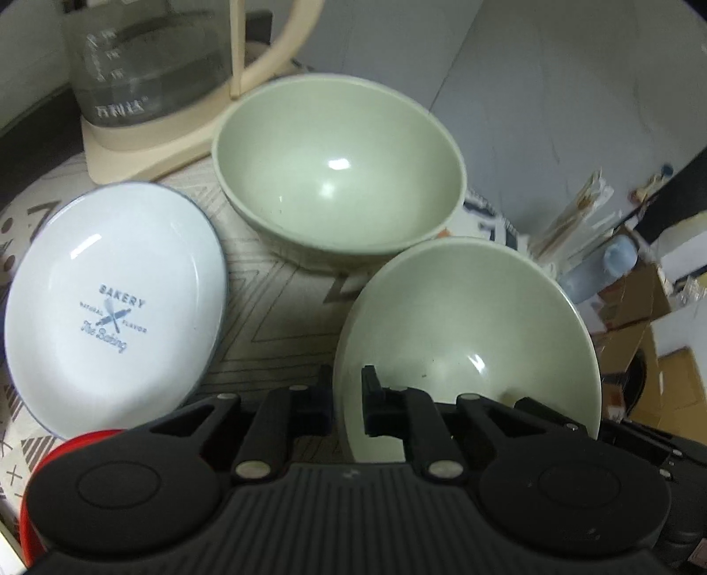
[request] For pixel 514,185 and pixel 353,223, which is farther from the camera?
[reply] Pixel 514,185
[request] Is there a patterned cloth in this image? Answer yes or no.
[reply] Yes
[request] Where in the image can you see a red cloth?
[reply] I can't see the red cloth here.
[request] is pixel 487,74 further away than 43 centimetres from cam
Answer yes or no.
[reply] Yes
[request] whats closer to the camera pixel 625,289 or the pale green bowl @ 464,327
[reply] The pale green bowl @ 464,327
